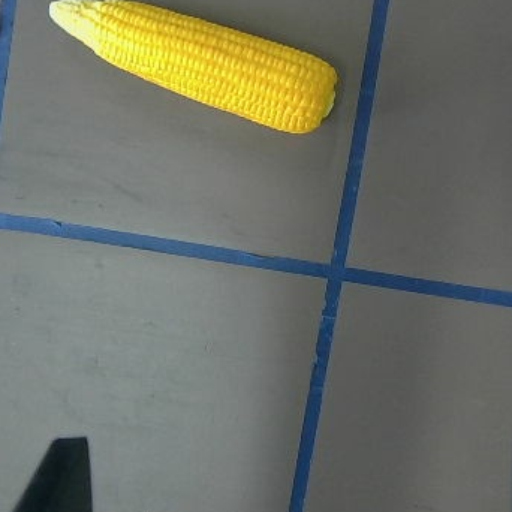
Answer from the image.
Operator: Up or down in my own frame, to aim at the corn at [210, 68]? Reply in plain English.
Robot: Up, in the image.
Operator: How far ahead of the fingertips is the corn at [210, 68], measured along the gripper's pointing direction? Give it in metres. Reply in plain English.
Robot: 0.262 m from the fingertips.
Operator: Before grasping the corn at [210, 68], does the gripper need to go left?
Robot: yes
